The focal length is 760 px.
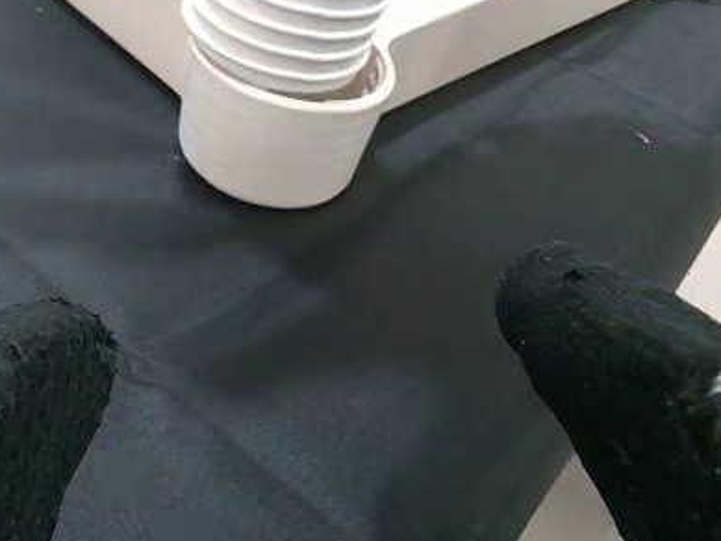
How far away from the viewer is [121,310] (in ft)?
0.537

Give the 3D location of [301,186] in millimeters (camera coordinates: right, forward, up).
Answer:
(-16, 196, 22)

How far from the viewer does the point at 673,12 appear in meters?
0.402

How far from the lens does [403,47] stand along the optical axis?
0.238 m

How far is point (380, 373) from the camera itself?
6.89 inches

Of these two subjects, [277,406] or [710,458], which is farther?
[277,406]

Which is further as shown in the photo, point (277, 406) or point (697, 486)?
point (277, 406)

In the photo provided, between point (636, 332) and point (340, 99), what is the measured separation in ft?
0.412

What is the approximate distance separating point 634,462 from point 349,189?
5.68 inches

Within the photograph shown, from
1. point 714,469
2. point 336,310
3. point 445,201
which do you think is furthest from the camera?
point 445,201

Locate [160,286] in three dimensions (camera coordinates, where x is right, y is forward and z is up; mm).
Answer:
(-46, 171, -4)

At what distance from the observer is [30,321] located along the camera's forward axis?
8.6 centimetres

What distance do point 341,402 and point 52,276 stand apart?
7.0cm

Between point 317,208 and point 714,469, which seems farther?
point 317,208

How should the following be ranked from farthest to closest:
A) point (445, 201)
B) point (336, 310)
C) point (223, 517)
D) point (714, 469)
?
point (445, 201), point (336, 310), point (223, 517), point (714, 469)

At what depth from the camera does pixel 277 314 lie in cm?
17.7

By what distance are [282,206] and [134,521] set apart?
0.299ft

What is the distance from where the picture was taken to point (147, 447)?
0.145 m

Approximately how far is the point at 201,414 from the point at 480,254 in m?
0.095

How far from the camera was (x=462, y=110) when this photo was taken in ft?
0.886

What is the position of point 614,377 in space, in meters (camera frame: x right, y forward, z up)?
(0.026, 0.082, -0.011)

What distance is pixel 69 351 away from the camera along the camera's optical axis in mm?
88
